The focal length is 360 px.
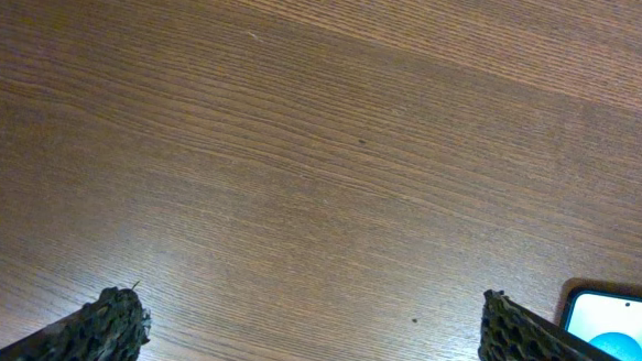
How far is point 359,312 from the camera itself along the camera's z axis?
28.1cm

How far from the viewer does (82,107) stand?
0.27 m

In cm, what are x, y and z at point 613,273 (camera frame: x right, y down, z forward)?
(22.4, 7.1, 27.0)

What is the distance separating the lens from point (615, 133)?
0.841 feet

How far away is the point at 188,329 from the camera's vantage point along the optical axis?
0.29m

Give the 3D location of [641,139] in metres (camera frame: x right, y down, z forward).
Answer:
(0.231, -0.030, 0.256)

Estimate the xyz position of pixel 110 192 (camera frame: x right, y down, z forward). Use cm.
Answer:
(-16.4, 0.9, 27.6)

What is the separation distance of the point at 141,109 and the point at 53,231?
124 millimetres

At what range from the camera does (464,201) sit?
0.27 meters

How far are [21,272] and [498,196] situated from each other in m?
0.38

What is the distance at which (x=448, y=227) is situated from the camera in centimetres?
27.0

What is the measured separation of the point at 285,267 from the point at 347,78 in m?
0.15

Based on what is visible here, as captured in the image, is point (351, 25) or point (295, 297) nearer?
point (351, 25)

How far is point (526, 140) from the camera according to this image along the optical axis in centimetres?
25.9

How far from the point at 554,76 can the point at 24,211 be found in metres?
0.41

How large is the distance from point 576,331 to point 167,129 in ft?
1.14

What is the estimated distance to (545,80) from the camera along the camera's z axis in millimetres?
253

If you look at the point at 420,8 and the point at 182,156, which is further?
the point at 182,156

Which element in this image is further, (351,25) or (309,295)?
(309,295)

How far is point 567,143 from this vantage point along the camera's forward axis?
25.8cm

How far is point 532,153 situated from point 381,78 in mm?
123
